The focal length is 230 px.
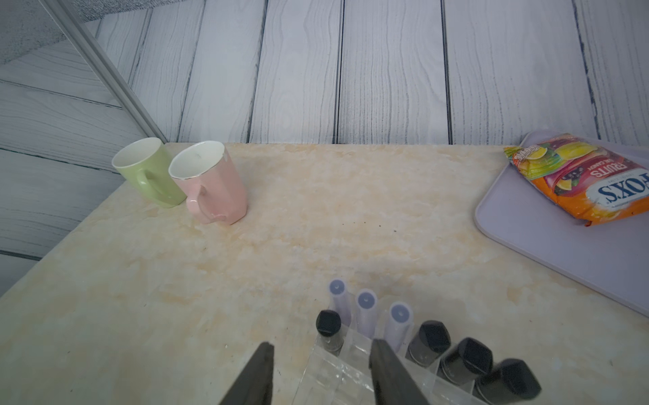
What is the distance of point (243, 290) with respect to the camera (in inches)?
12.00

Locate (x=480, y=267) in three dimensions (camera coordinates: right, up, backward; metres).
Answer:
(0.190, -0.057, -0.272)

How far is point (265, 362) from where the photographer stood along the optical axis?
0.079 m

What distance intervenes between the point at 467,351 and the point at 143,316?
0.372m

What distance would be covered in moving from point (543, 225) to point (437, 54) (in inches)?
10.93

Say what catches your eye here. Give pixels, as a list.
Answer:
- organizer [337, 371]

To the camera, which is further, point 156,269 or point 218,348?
point 156,269

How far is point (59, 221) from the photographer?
0.445 metres

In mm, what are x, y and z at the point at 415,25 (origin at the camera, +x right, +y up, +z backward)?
(144, 273, -348)

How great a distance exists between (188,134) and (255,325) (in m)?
0.505

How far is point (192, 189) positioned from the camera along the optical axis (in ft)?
0.972

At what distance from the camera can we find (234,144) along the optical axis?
1.779 feet

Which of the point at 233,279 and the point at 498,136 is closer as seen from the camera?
the point at 233,279

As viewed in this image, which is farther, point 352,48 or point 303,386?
point 352,48

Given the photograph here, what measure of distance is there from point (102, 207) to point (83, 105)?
0.204 meters

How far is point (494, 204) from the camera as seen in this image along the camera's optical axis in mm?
319

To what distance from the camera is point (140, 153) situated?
0.393m

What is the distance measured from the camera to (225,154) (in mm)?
319
